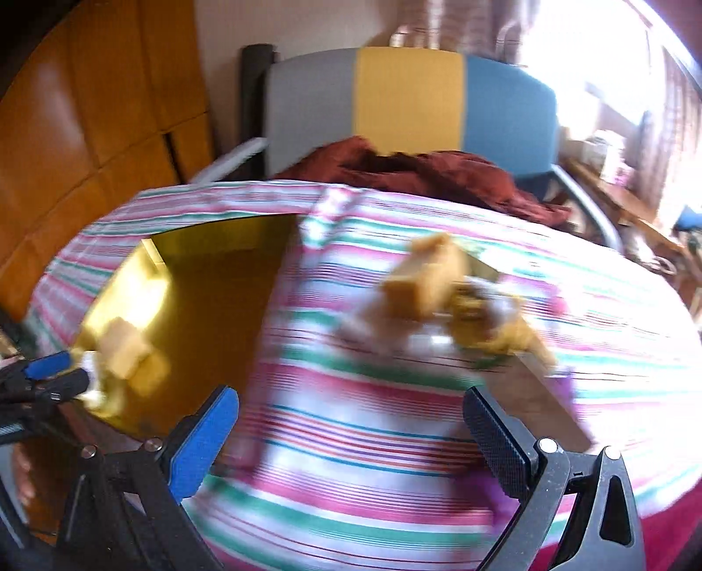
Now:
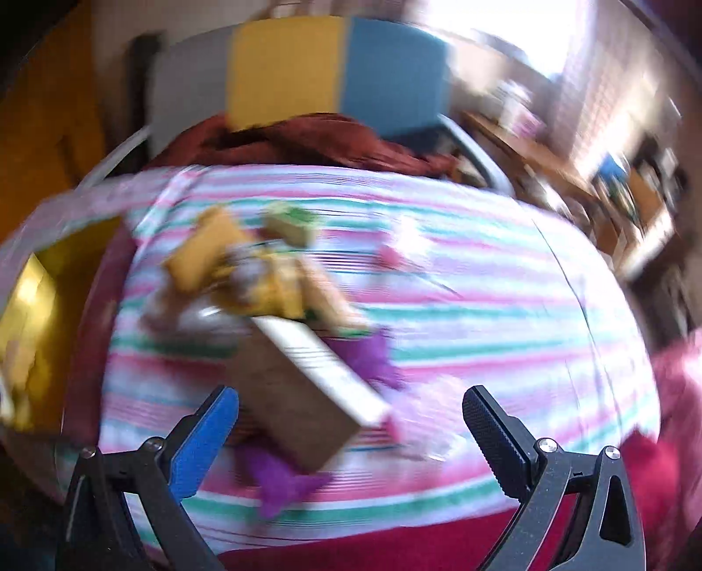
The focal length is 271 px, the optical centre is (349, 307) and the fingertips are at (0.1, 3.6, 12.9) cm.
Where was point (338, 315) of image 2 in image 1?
[547, 355]
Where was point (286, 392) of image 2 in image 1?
[540, 420]
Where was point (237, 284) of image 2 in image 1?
[486, 317]
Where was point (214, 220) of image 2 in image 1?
[449, 249]
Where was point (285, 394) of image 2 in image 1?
[539, 422]
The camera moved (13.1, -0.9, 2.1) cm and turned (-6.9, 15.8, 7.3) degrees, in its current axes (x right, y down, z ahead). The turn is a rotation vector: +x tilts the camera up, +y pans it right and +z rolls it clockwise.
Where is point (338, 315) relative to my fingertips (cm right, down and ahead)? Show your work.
In image 1: (547, 355)
Lens distortion: too large to triangulate
Depth by eye ≈ 21.3 cm
Right of the camera = (x - centre x) × depth / focal length = (338 - 349) × 21.3 / 271 = -0.9 cm
Down from the camera = (y - centre y) × depth / focal length = (315 - 307) × 21.3 / 271 = 0.6 cm
From the fingertips = (right, down, depth) - fingertips = (-0.9, 0.6, 21.3) - (0.1, 3.6, 12.9) = (-1.0, -3.0, 8.4) cm
Between the fingers? no
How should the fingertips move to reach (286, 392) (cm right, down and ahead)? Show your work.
In image 1: (540, 420)
Lens distortion: too large to triangulate
Depth by eye ≈ 15.6 cm
Right of the camera ≈ -3.8 cm
Down from the camera ≈ 5.2 cm
From the fingertips = (right, down, depth) - fingertips = (-3.8, 5.2, 15.6) - (0.1, 3.6, 12.9) = (-3.9, 1.6, 2.7) cm
Between the fingers? no
